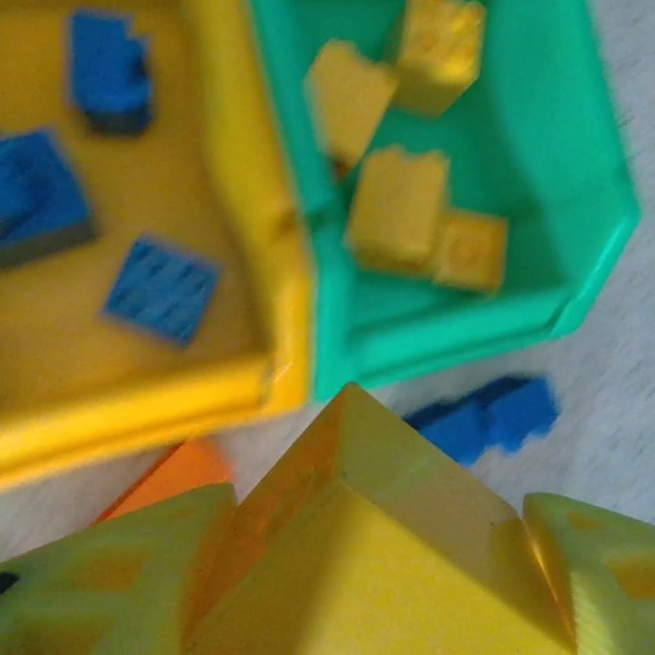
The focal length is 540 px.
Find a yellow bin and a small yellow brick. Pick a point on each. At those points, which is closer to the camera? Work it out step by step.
Yellow bin: at (69, 414), depth ≈ 15.9 cm
Small yellow brick: at (400, 199), depth ≈ 20.7 cm
Comparison: 15.9 < 20.7
Answer: yellow bin
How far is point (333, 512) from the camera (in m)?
0.06
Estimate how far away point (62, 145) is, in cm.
20.1
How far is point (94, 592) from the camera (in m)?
0.06
